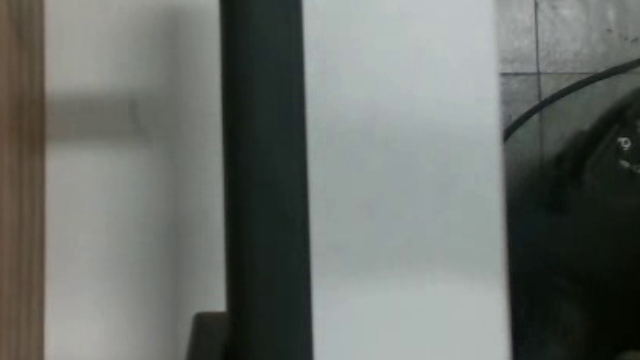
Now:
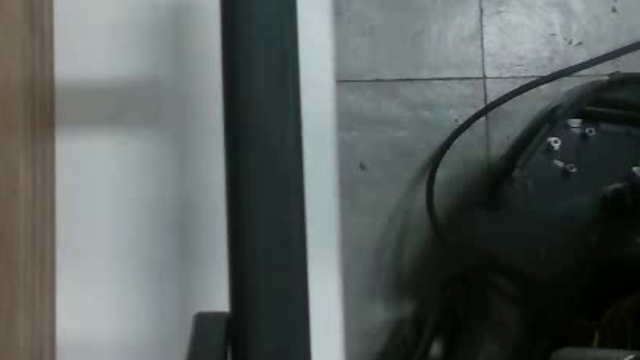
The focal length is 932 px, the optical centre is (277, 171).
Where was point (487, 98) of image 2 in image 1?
[541, 94]
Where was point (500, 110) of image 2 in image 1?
[554, 107]
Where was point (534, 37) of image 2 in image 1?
[588, 33]
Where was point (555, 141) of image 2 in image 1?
[625, 141]
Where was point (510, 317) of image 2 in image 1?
[576, 319]
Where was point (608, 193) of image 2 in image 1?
out of view
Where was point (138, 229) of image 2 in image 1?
hidden
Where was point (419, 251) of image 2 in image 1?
hidden
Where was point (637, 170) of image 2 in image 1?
out of view
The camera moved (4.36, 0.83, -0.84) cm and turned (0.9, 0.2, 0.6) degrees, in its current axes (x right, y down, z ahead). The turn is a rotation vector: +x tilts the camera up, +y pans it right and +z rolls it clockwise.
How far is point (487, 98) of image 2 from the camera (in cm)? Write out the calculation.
In image 1: (541, 94)
Lens distortion: small
With the camera's turn undone = (541, 94) rotated by (-0.9, -0.2, -0.6) degrees = (536, 106)
Parallax in x = 536 - 487 = 49 px
Pixels from centre = 536 - 277 = 259 px
Depth = (focal length * move right - pixels from centre * move ahead) / parallax = (932 * 4.36 - 259 * (-0.84)) / 49 = (4063.52 - (-217.56)) / 49 = 4281.08 / 49 = 87.4 cm
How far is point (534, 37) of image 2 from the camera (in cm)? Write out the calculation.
In image 1: (588, 33)
Lens distortion: small
With the camera's turn undone = (588, 33) rotated by (-0.9, -0.2, -0.6) degrees = (582, 45)
Parallax in x = 582 - 534 = 48 px
Pixels from centre = 582 - 277 = 305 px
Depth = (focal length * move right - pixels from centre * move ahead) / parallax = (932 * 4.36 - 305 * (-0.84)) / 48 = (4063.52 - (-256.2)) / 48 = 4319.72 / 48 = 90.0 cm
